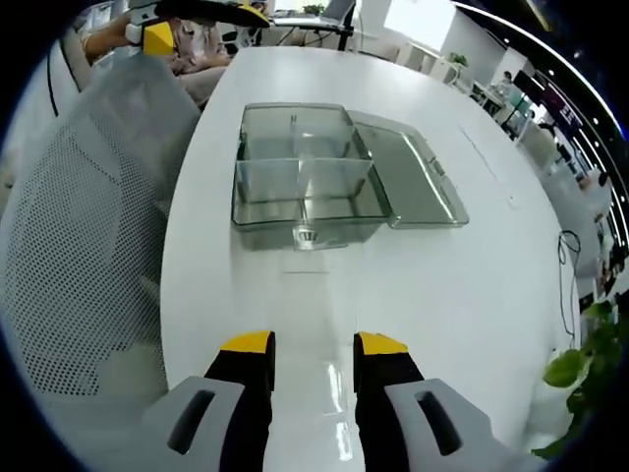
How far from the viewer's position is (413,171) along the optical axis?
0.205m

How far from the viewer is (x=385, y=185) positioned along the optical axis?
18.0 cm

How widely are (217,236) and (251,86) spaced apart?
12.72 inches

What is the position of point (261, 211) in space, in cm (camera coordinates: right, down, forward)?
(-4.9, -2.6, 18.5)

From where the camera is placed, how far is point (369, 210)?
178 mm

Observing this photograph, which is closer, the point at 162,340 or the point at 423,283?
the point at 162,340

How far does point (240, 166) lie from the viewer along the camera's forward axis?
14.3cm

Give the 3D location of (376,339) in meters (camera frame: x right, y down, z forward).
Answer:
(0.031, 0.050, 0.093)

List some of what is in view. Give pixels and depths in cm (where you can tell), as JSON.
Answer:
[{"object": "box", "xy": [305, 176], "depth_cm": 16.8}, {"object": "mesh chair", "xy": [88, 246]}]

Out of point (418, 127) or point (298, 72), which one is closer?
point (418, 127)

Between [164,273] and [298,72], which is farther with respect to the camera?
[298,72]

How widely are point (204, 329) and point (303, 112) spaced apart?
0.240 m

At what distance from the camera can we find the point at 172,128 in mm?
212

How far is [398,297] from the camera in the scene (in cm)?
16.9

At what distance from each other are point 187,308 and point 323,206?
15.3cm

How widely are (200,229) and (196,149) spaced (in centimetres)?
12.0

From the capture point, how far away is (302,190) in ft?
0.615

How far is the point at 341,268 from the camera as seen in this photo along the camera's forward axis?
17.3 centimetres
